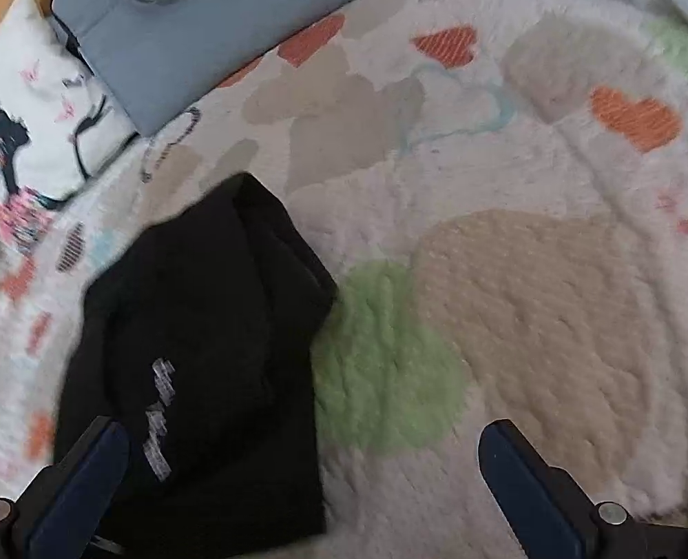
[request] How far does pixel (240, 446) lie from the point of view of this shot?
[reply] About 16.3 cm
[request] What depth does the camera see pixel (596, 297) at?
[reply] About 15.2 cm
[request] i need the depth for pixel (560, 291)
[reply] About 16.1 cm
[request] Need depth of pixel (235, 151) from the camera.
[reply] About 34.9 cm
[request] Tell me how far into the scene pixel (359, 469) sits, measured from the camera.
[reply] About 16.3 cm
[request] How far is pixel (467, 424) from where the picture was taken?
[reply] About 15.2 cm
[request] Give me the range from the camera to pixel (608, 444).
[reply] About 12.5 cm
